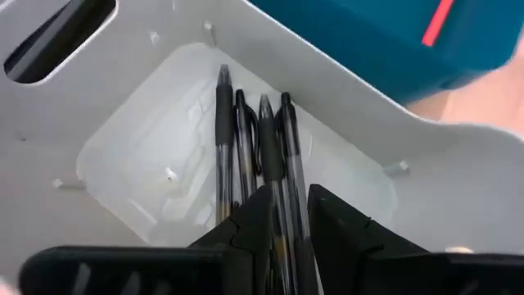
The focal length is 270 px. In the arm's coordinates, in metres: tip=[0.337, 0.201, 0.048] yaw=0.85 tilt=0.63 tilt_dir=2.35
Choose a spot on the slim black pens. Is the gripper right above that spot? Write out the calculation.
Slim black pens: at (245, 147)
Spot straight below the gripper: (278, 204)
Offset right in the picture ~ -0.020 m
Offset up in the picture ~ 0.033 m
Picture right, in the arm's axes = (cos(yaw), sin(yaw)) = (cos(0.85), sin(0.85)) = (0.660, 0.751)
Picture up, in the arm's axes = (-sin(yaw), cos(yaw)) = (-0.751, 0.660)
Move = offset right * picture right + offset up * picture up = -0.020 * (0.660, 0.751) + 0.033 * (-0.751, 0.660) = (-0.038, 0.007) m
Target = tip + move = (0.337, 0.201) + (-0.038, 0.007) = (0.299, 0.208) m
Distance to move = sqrt((-0.038)**2 + 0.007**2) = 0.039 m
Lined up (within 0.02 m)? 0.039 >= 0.02, so no
